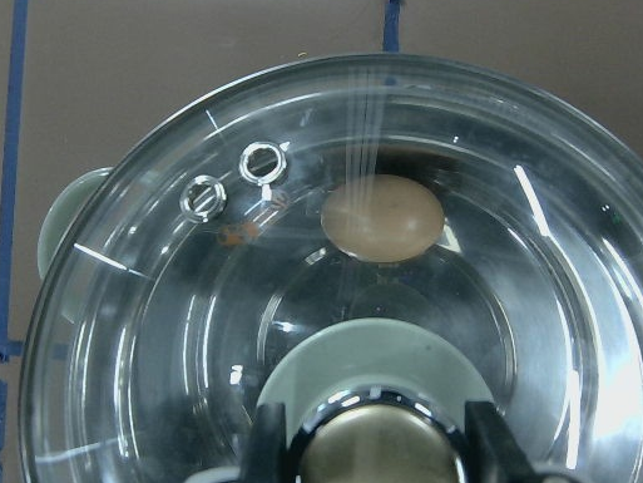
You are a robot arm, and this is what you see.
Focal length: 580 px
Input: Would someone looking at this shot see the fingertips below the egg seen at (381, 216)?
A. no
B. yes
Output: B
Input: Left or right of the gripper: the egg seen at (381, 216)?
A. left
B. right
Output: B
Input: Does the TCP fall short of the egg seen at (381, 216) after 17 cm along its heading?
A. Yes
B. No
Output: B
